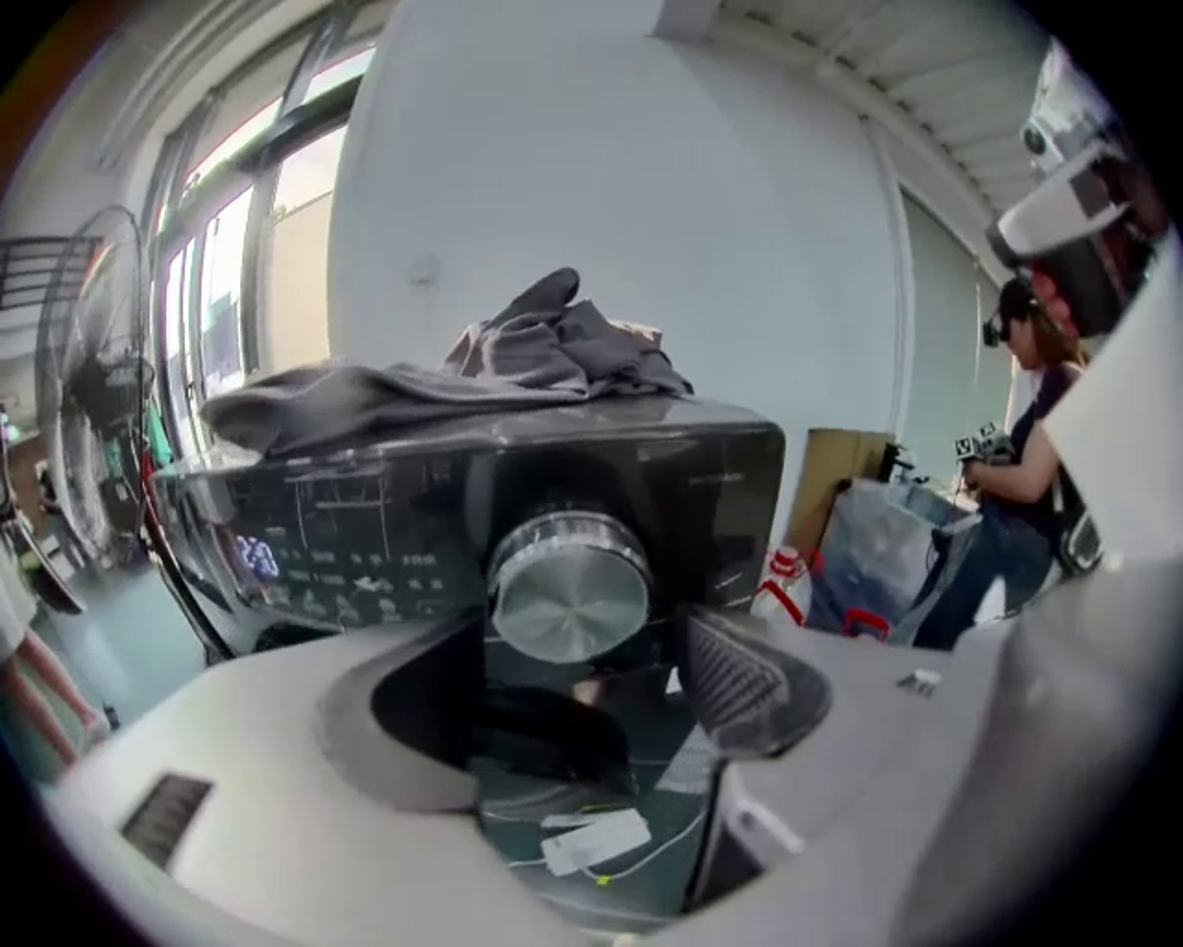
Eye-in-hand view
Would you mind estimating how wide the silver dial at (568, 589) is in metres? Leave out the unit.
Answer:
0.051
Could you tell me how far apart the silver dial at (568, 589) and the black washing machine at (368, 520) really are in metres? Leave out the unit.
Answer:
0.075
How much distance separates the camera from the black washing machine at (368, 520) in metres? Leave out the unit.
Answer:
0.084
